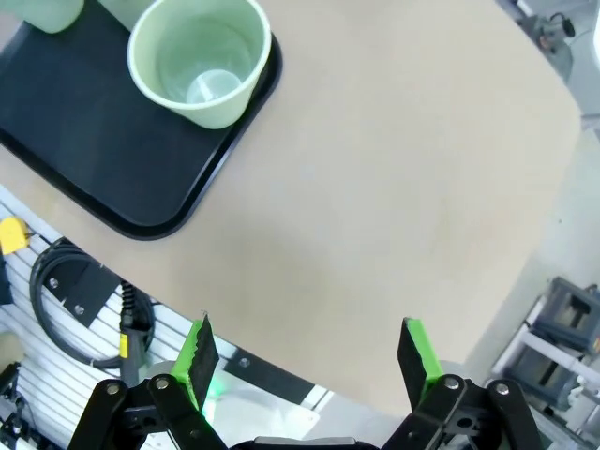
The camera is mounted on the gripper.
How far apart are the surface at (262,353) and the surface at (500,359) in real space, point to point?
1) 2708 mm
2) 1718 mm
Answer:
2
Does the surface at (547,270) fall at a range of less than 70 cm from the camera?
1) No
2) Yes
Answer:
1
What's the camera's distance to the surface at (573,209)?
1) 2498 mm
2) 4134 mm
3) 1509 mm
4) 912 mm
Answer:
3
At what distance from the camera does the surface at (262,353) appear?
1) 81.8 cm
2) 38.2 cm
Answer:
2
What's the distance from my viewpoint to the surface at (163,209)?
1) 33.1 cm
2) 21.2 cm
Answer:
1
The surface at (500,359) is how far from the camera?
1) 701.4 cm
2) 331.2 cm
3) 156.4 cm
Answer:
3
